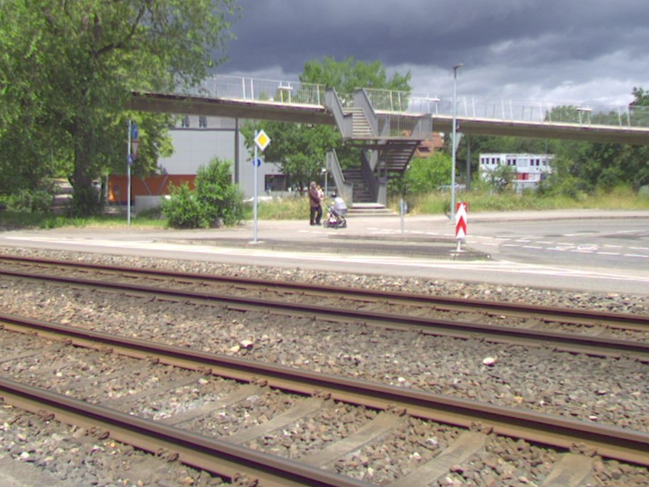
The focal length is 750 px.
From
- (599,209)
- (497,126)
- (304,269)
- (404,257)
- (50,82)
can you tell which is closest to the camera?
(304,269)

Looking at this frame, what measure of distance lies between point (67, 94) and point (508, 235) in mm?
18110

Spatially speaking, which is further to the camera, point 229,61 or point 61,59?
point 229,61

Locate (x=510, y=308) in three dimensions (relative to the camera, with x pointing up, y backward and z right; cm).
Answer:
(-68, -859, 204)

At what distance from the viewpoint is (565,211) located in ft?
116

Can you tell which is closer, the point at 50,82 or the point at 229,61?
the point at 50,82

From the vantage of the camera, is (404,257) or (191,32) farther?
(191,32)

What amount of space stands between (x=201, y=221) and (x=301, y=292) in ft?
62.1

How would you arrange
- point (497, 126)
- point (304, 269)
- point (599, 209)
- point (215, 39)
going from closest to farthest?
1. point (304, 269)
2. point (215, 39)
3. point (599, 209)
4. point (497, 126)

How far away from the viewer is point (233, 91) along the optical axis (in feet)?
124

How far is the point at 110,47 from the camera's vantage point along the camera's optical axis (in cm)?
3048

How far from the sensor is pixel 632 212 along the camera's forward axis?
1365 inches

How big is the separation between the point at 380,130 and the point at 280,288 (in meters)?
26.1

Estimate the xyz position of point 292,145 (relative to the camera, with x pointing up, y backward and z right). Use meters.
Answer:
(8.37, -65.05, -2.89)

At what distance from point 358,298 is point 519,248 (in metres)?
11.8

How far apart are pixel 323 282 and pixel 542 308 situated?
344cm

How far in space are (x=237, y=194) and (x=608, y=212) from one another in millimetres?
17140

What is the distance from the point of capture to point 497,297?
30.4ft

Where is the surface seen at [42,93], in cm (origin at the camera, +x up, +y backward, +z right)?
(561, -2784, -1092)

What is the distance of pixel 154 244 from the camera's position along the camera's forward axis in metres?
21.8

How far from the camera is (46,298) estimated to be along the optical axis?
10011 mm

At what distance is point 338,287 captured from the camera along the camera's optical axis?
10.7m

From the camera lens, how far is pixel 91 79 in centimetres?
3027
